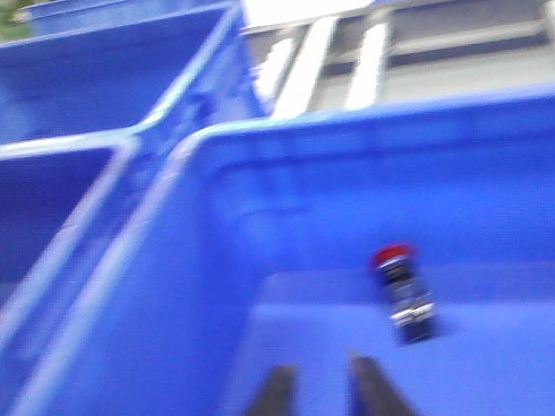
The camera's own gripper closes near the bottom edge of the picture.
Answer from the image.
**lateral delta fingertips to the blue bin located at (x=532, y=198)
Tell me briefly.**
0.163 m right, roughly.

**In the approach direction, what's the distance between the fingertips and the blue bin located at (x=532, y=198)? Tell me briefly.**
0.316 m from the fingertips.

